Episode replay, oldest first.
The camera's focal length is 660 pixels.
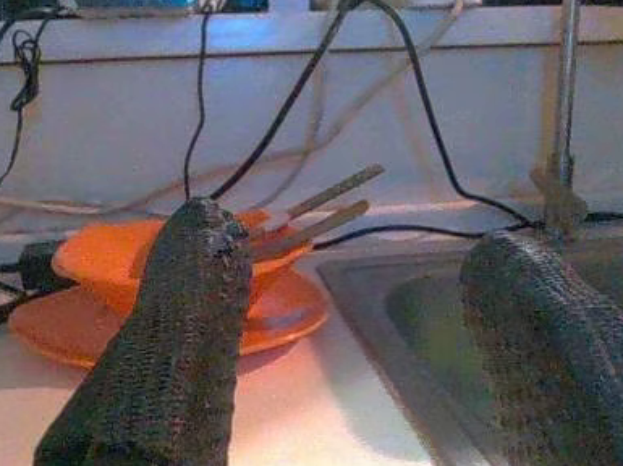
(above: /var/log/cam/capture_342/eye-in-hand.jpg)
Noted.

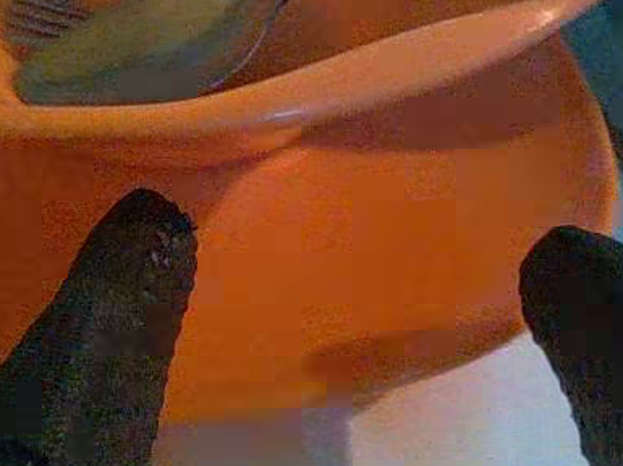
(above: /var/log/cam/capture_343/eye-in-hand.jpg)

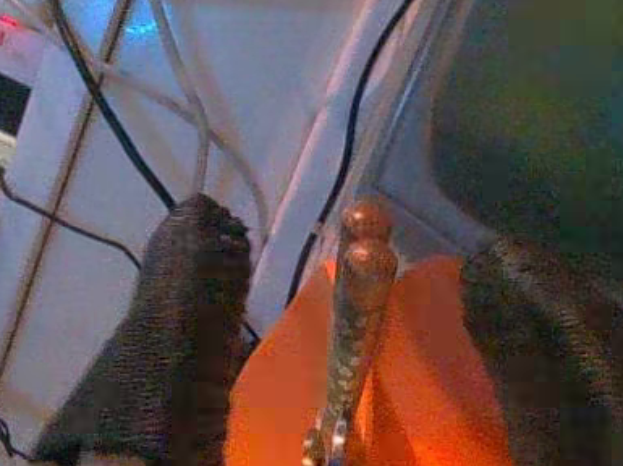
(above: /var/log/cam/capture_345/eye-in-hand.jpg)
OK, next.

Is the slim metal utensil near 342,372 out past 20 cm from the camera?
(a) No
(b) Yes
(a)
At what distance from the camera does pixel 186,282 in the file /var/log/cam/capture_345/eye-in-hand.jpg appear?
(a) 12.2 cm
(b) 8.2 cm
(b)
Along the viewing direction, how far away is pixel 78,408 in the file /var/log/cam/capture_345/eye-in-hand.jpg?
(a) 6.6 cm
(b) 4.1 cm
(a)
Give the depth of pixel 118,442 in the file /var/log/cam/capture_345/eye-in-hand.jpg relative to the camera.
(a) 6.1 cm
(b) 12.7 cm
(a)
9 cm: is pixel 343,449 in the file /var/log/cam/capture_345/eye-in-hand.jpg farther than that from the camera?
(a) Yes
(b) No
(a)
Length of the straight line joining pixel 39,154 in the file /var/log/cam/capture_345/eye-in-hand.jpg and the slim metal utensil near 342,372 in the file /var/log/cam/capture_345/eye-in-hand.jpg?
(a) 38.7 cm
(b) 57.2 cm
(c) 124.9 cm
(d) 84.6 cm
(a)
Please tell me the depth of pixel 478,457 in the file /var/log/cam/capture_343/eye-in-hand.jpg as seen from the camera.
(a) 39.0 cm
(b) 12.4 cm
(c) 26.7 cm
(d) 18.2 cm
(b)
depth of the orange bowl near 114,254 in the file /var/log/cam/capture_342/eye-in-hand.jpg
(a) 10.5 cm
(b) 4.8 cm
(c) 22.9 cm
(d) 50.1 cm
(d)
